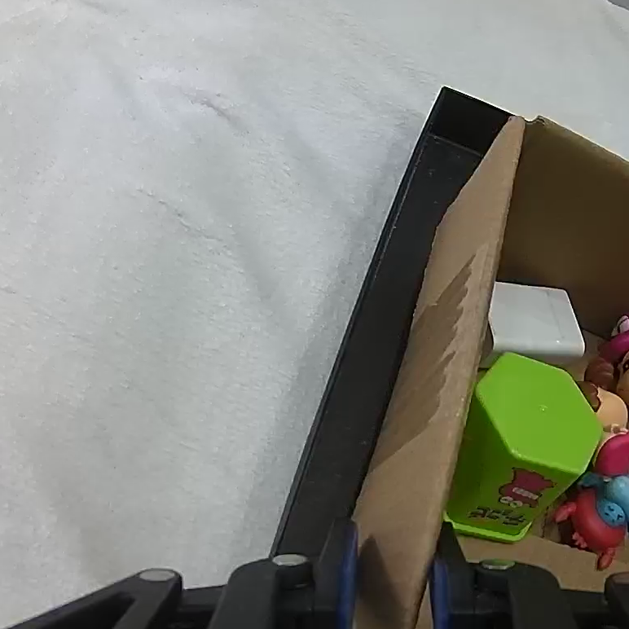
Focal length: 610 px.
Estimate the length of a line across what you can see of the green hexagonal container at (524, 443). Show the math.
Actual span ≈ 6.6 cm
Edges: (508, 542), (548, 365)
Span in pixels = √((548 − 508)² + (542 − 365)²) = 181 px
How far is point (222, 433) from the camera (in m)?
0.22
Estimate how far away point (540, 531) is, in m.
0.23
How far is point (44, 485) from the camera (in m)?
0.19
